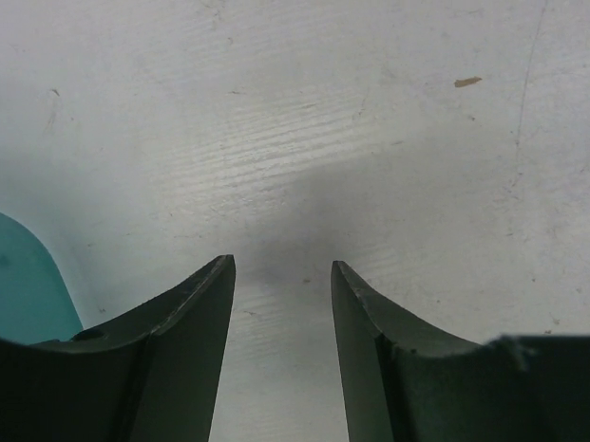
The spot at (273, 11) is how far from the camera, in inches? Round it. About 7 in
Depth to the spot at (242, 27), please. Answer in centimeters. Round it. About 18 cm
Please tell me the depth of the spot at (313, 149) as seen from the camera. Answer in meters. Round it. About 0.18 m
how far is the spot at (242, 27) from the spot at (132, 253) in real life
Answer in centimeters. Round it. About 13 cm
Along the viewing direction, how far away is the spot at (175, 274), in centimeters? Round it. About 19 cm
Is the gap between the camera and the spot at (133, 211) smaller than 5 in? No
